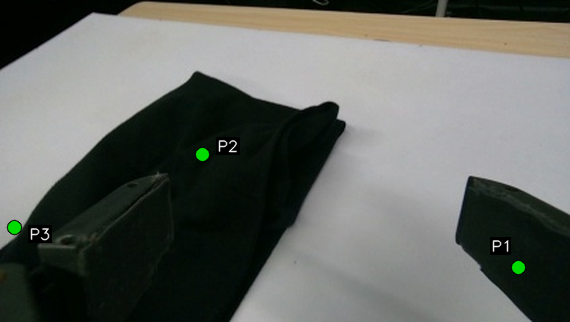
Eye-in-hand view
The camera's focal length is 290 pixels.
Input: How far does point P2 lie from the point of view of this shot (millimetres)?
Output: Estimated at 210 mm.
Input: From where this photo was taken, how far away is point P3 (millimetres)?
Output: The depth is 244 mm.
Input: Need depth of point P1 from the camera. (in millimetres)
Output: Depth: 73 mm.
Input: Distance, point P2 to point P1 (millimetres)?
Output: Just about 183 mm.
